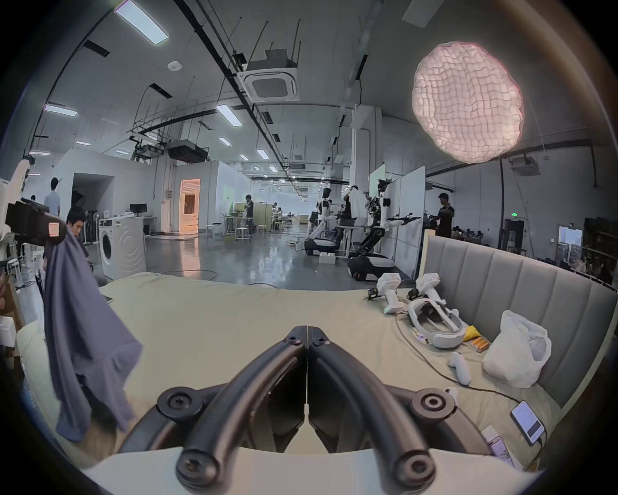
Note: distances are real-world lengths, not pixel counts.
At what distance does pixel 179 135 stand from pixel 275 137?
3856mm

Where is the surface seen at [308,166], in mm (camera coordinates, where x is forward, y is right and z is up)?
(7049, -30, 3359)

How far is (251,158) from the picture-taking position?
6.663m

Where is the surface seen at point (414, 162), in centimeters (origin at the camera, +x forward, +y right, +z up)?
(582.4, 405.1, 330.5)

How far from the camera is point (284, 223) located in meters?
6.524

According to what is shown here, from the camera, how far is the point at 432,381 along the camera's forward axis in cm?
34.4

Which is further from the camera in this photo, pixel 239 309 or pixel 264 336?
pixel 239 309

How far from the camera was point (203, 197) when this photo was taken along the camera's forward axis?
607.2 centimetres

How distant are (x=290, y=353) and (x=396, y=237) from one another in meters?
3.678

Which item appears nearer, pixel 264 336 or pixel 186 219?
pixel 264 336

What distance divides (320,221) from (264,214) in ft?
10.157

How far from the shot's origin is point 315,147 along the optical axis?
22.425 ft

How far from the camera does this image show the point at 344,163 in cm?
658.8

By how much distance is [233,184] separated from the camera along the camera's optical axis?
21.940ft

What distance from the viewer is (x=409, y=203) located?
2721mm

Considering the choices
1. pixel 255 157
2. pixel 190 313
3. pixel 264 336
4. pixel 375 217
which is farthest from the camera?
pixel 255 157

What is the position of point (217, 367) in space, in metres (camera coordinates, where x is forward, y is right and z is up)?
(0.393, -0.253, -0.329)

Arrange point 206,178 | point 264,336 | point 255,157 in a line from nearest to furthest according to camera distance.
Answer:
point 264,336, point 206,178, point 255,157

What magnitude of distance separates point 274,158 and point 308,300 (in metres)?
7.284

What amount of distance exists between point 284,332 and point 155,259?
3.787 m

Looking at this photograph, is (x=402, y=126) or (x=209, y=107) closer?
(x=209, y=107)

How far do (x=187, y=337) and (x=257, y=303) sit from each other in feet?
1.215

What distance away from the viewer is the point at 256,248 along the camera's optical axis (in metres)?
4.471
